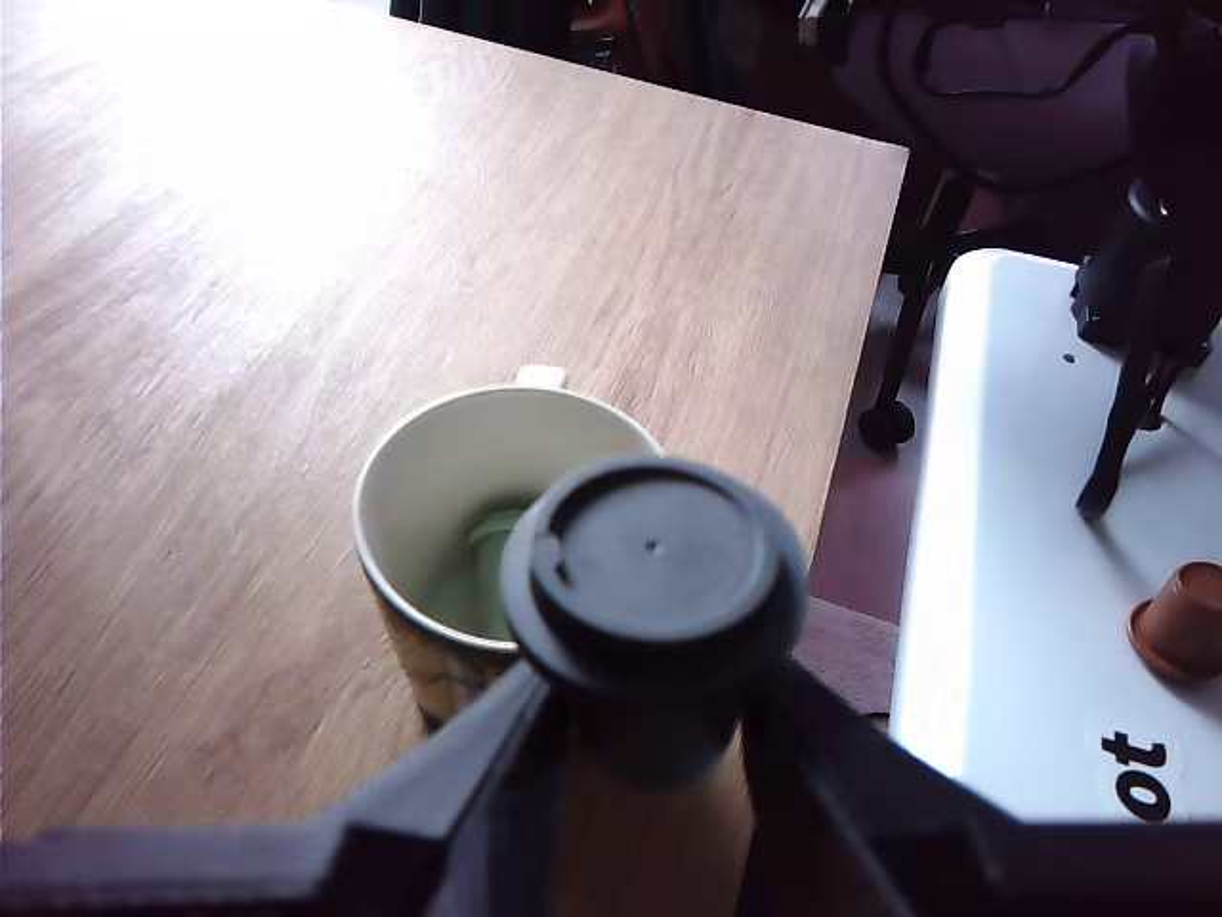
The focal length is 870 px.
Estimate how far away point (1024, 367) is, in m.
0.383
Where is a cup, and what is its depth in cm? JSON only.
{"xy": [478, 453], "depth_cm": 25.4}
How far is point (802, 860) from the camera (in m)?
0.096
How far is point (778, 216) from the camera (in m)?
0.446
